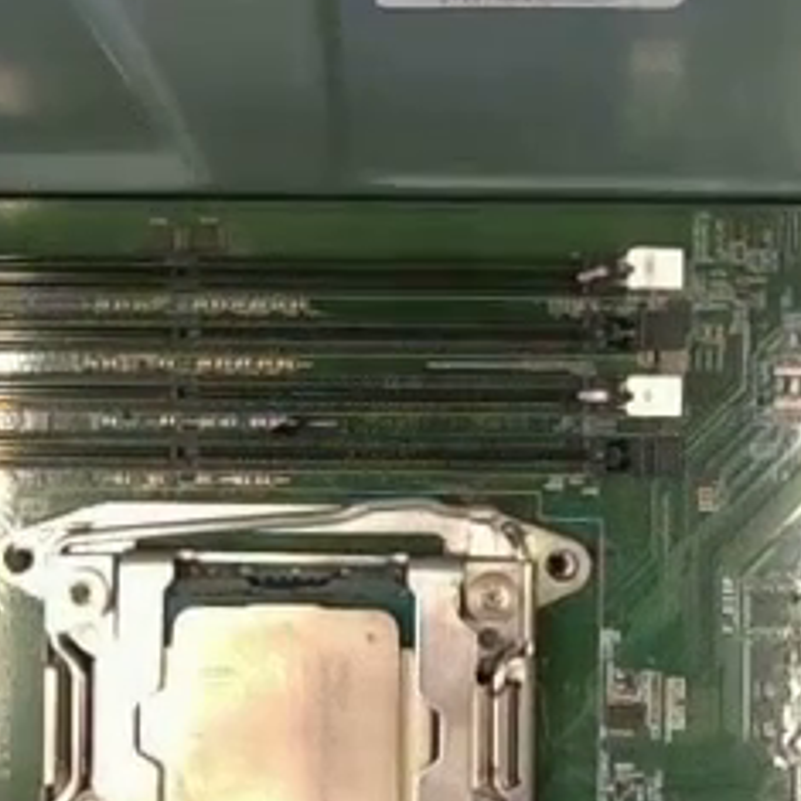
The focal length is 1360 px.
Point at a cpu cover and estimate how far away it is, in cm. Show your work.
Position in the image: (103, 737)
Endpoints: (51, 720), (535, 726)
Apparent size = sqrt((535 - 51)^2 + (726 - 720)^2) = 484 px
Real size ≈ 8.2 cm
Distance = focal length * real size / apparent size = 1360 * 8.2 / 484 = 23.0 cm
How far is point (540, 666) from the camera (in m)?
0.234
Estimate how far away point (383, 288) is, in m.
0.234
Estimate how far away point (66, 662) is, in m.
0.230
